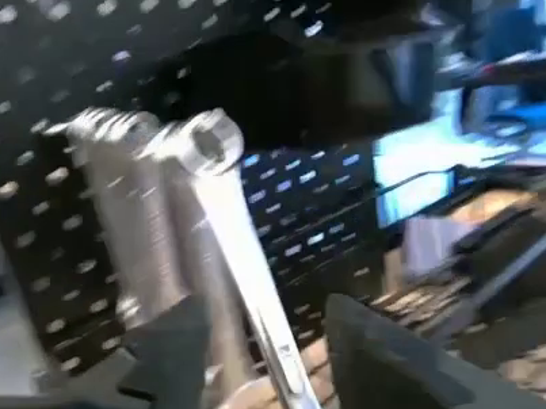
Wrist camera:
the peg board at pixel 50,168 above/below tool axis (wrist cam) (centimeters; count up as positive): +1.3
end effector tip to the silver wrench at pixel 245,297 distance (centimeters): 4.5
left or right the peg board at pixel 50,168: left
